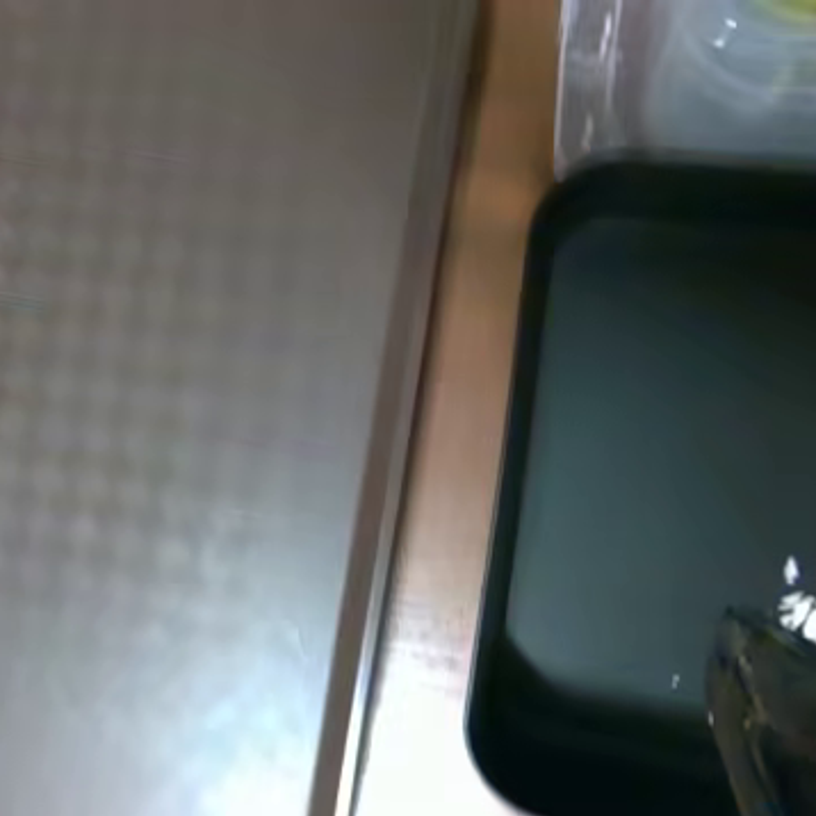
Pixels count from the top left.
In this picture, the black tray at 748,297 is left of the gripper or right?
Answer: Right.
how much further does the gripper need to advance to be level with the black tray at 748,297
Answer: 15 centimetres.
